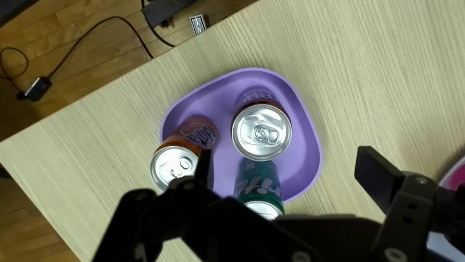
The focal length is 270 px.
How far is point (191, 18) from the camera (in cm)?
96.8
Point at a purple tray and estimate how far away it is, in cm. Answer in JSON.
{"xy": [209, 102], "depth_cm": 34.2}
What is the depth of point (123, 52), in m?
1.067
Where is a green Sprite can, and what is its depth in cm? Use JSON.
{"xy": [257, 186], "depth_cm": 28.0}
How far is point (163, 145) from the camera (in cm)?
25.4
